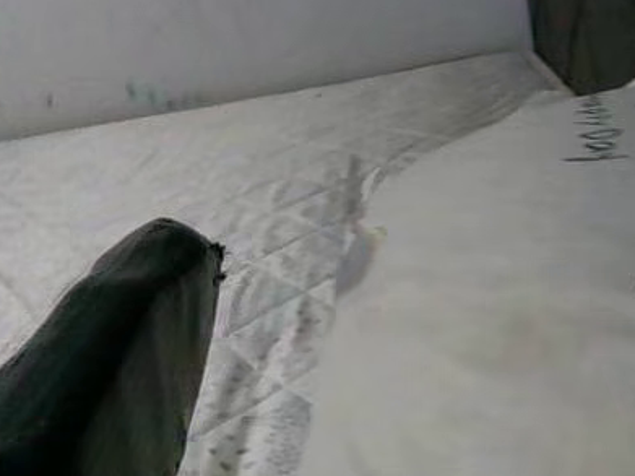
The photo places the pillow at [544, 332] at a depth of 256 millimeters.
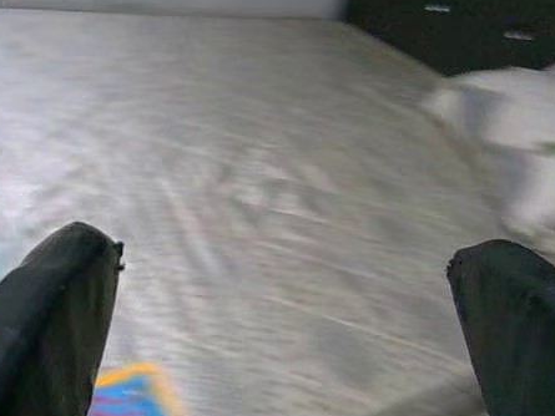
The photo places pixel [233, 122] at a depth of 986 millimeters.
